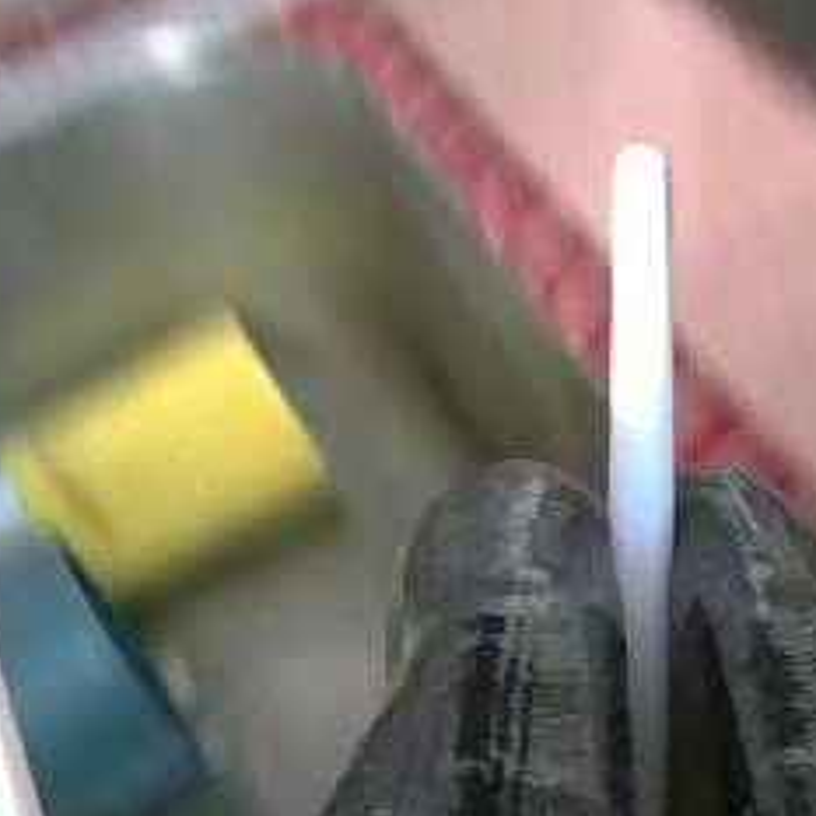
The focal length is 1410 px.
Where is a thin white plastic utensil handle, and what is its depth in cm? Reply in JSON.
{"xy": [639, 467], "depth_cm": 9.3}
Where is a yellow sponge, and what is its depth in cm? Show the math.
Location: (166, 467)
Opposite edges: (111, 376), (220, 560)
Size in pixels = √((220 − 111)² + (560 − 376)²) = 214 px
True size ≈ 7.3 cm
Distance from the camera = focal length × true size ÷ size in pixels = 1410 × 7.3 ÷ 214 = 48.1 cm
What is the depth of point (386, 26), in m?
0.387
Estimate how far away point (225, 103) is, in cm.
41.5
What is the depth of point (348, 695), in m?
0.431
